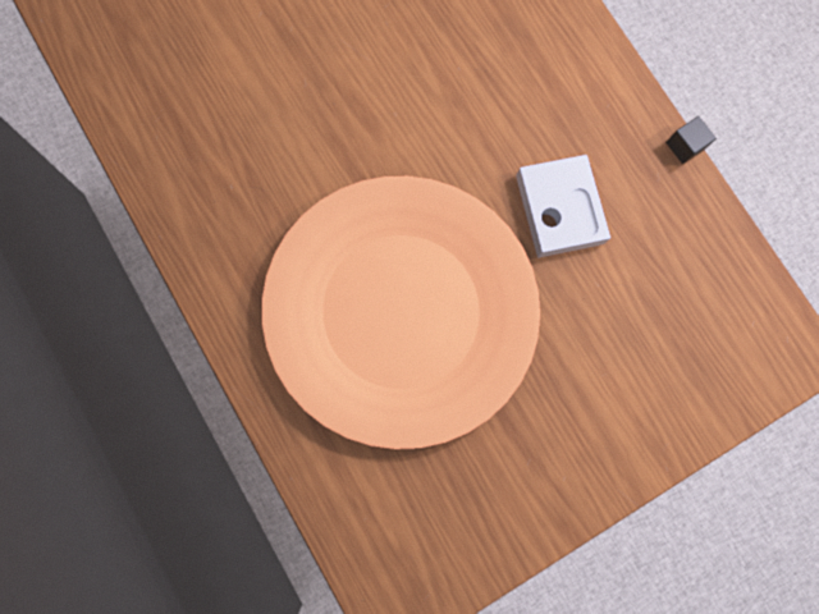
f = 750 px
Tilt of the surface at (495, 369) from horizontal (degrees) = 15
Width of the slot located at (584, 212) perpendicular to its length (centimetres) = 2
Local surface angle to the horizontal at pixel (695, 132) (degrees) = 0
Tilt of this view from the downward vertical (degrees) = 12
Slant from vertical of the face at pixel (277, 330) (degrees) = 75
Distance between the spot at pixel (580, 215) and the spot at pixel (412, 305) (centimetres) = 18
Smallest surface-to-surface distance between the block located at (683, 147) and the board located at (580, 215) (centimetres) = 9
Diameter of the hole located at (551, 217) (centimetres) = 2
